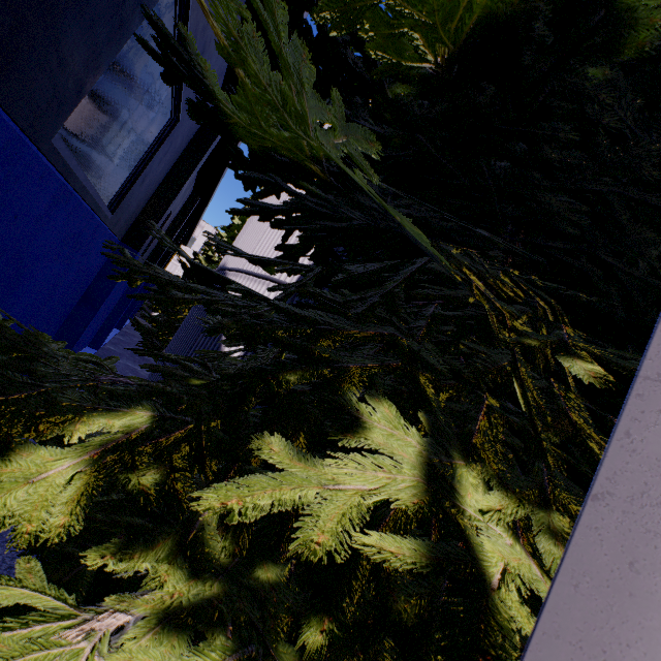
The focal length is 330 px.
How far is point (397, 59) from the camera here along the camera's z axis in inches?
83.1

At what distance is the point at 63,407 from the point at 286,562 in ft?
5.32

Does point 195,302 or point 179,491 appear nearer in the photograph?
point 179,491

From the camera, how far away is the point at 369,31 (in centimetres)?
202

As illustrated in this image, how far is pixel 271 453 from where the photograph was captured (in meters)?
1.38

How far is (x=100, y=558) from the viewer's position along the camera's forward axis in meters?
1.58

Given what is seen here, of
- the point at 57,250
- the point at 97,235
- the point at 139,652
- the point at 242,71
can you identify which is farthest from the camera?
the point at 97,235

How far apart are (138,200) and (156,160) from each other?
1.30 meters

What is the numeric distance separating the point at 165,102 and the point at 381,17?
5896 mm

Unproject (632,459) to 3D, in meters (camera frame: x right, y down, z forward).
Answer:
(0.47, 0.20, 0.52)

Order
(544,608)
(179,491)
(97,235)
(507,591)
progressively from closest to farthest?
(544,608) → (507,591) → (179,491) → (97,235)

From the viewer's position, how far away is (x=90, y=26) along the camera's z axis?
9.18 ft

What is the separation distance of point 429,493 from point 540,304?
8.19 feet

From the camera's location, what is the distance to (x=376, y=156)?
0.95 m

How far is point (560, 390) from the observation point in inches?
97.5

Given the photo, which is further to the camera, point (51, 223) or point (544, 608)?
point (51, 223)

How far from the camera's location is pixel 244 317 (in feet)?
8.40

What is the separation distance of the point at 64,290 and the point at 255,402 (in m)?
6.61

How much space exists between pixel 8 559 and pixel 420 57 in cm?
781

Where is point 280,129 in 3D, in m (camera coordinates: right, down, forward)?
(-0.25, -0.99, 1.63)

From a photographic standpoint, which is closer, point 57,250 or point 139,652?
point 139,652

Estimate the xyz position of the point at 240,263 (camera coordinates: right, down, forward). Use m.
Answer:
(-2.41, -1.78, 8.82)

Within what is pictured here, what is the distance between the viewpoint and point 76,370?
240 cm
